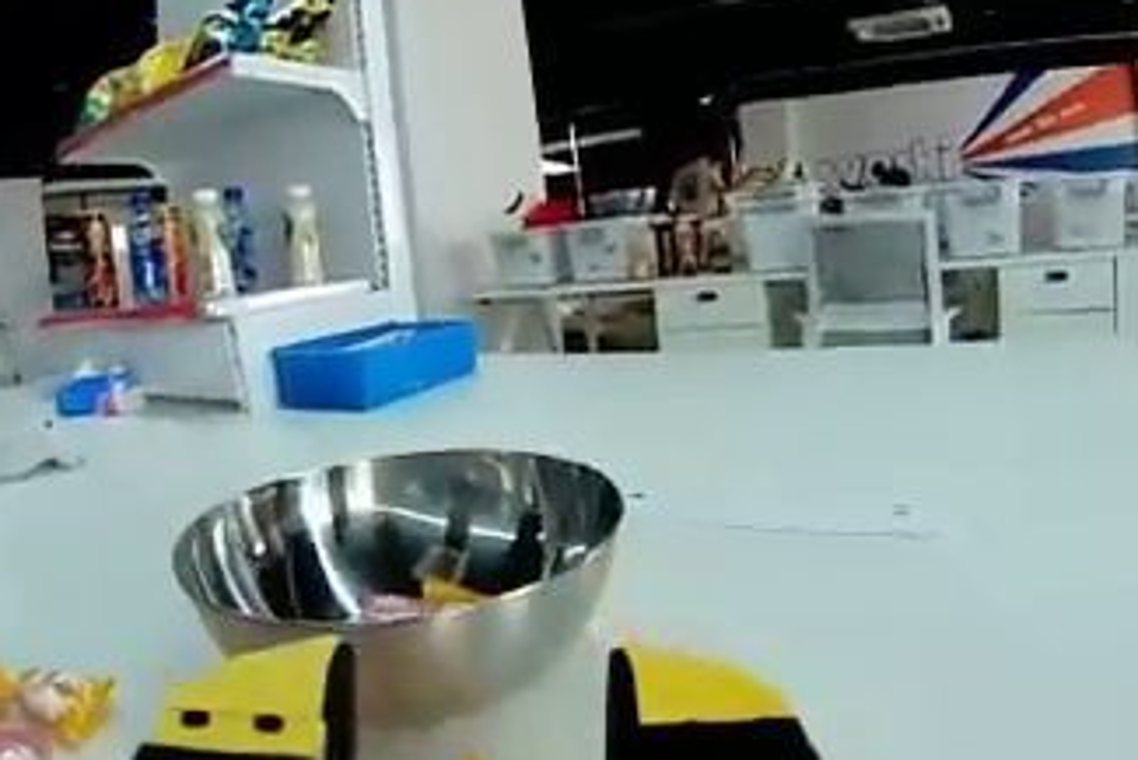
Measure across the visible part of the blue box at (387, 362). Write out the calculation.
True size ≈ 31.4 cm
Edge pixels: (277, 388), (475, 343)
Size in pixels = √((475 − 277)² + (388 − 343)²) = 203 px
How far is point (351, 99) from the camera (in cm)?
125.8
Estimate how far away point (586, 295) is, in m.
2.804
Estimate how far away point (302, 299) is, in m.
1.141
